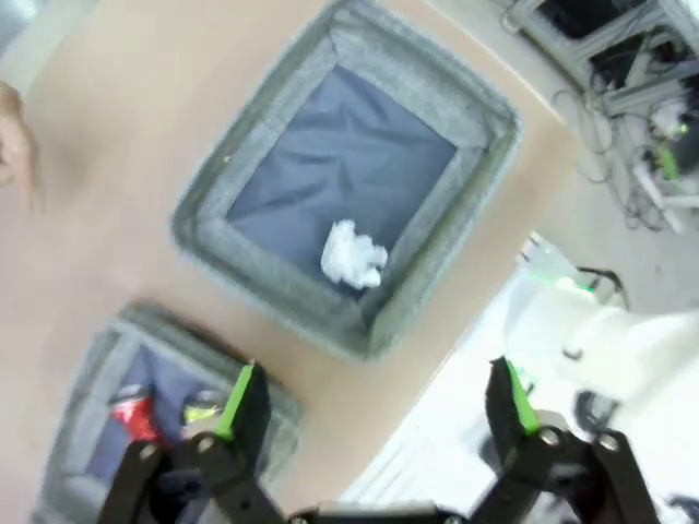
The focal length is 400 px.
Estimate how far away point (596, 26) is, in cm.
106.4
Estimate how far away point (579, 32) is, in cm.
115.2
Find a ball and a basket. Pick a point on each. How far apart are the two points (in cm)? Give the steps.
Ball: pixel (352, 254), depth ≈ 38.3 cm
Basket: pixel (481, 108), depth ≈ 37.3 cm
Gap across the image ≈ 20.2 cm
Depth gap = 38.3 − 37.3 = 1.0 cm
Total distance = √(gap across the image² + depth gap²) = √(20.2² + 1.0²) = 20.2 cm
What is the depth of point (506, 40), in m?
1.323
